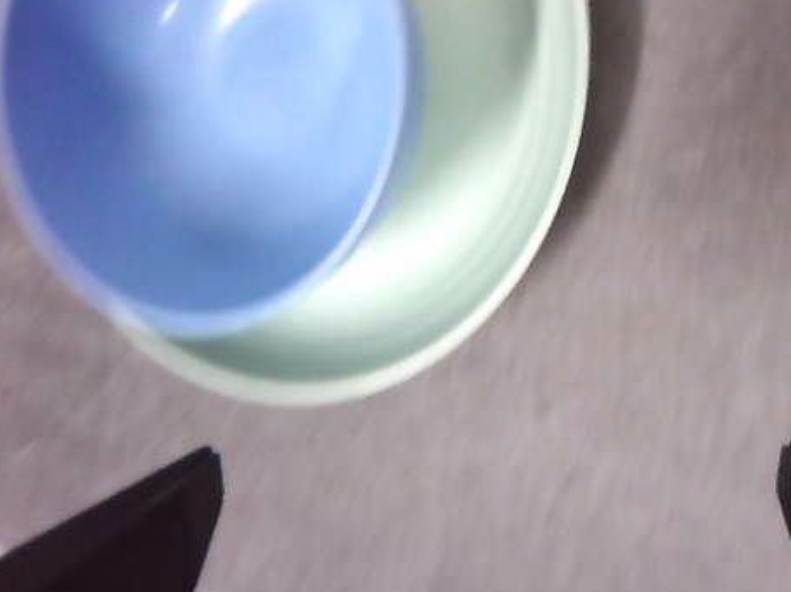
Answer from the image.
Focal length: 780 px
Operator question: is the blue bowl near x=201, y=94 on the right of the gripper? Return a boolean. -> false
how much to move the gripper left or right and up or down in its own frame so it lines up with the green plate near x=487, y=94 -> left: 0.5 centimeters / up: 3.8 centimeters
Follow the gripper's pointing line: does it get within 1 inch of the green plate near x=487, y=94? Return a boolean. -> false
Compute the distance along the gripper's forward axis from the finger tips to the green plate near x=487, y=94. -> approximately 15.6 centimeters
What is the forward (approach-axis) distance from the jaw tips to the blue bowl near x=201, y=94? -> approximately 18.4 centimeters
